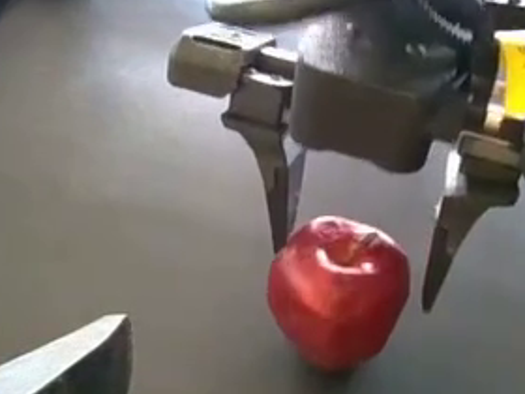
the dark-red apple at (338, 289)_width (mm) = 64
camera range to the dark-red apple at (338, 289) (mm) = 266
